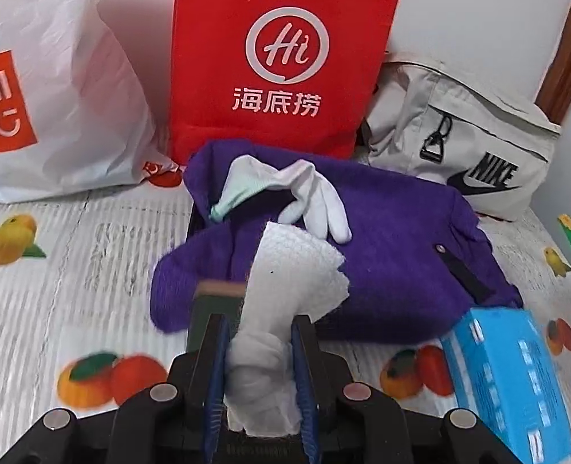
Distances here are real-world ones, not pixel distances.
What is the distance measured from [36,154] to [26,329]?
15.0cm

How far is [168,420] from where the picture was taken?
7.1 centimetres

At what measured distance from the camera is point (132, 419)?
66mm

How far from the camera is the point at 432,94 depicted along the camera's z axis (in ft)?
1.27

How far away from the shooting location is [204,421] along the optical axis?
7.1 centimetres

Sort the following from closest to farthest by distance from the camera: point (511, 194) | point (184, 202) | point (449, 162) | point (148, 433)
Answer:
point (148, 433) → point (184, 202) → point (449, 162) → point (511, 194)

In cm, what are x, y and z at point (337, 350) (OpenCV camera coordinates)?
(4.3, 9.6, 27.4)

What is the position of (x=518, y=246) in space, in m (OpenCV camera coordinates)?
(0.359, 0.020, 0.455)

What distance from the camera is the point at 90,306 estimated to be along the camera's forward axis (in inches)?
9.69

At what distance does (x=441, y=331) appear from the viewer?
0.29 m

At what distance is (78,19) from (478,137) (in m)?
0.46

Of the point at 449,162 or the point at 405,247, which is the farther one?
the point at 449,162

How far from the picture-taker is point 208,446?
0.07 m

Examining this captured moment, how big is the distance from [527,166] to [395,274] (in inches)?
12.21

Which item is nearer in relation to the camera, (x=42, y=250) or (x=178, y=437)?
(x=178, y=437)

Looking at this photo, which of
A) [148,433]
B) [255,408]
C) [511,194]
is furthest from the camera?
[511,194]

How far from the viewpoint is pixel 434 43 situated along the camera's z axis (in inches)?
18.48

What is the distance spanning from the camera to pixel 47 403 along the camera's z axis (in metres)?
0.18

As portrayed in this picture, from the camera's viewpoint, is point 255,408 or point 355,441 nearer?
point 355,441

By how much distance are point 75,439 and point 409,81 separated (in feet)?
1.45

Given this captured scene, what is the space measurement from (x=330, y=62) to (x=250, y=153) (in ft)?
0.44

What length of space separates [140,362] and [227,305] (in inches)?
3.46

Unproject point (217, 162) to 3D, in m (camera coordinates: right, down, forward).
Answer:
(-0.073, -0.075, 0.369)
